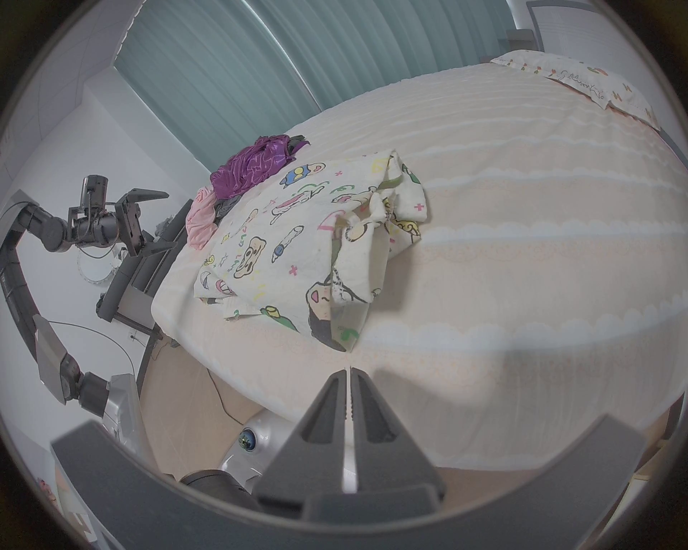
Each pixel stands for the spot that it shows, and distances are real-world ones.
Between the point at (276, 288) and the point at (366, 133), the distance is 38.7 centimetres.
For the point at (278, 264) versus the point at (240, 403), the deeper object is the point at (240, 403).
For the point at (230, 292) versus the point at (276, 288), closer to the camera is the point at (276, 288).
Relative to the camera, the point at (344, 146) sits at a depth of 33.9 centimetres.
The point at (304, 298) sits 10.2 centimetres from the camera.
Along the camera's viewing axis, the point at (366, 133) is 33.2 centimetres out.
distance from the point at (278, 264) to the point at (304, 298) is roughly 3.8 centimetres
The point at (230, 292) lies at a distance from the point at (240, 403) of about 80.3 centimetres.
